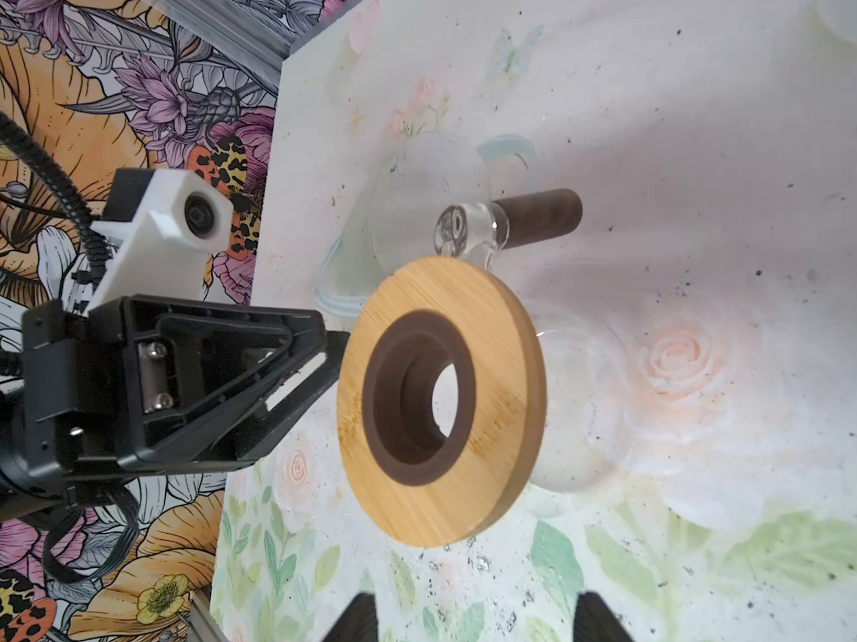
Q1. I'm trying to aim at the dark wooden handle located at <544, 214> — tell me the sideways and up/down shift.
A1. right by 3.6cm and up by 6.6cm

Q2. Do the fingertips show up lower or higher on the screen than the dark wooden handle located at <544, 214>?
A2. lower

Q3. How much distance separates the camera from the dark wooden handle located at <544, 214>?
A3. 19.5cm

